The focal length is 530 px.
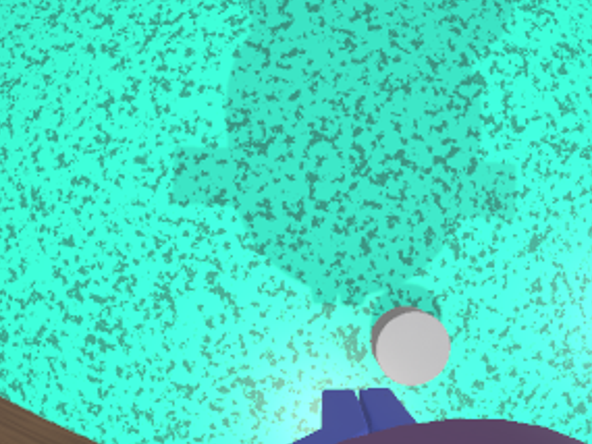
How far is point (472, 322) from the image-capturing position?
218 millimetres

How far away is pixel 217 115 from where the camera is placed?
0.227m

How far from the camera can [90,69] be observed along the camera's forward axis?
23.1cm

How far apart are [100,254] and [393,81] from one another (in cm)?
15.0

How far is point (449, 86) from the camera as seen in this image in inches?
8.82

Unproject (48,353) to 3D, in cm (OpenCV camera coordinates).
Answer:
(-11.4, 6.1, 22.4)

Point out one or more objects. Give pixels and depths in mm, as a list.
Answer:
- cylinder [410, 345]: 197 mm

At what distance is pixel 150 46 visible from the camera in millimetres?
230

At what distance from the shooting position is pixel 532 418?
214mm

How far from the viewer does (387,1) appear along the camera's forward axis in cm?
22.7

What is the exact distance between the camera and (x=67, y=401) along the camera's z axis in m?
0.223

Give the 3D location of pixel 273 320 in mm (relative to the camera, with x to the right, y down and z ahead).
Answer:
(-10, 41, 221)
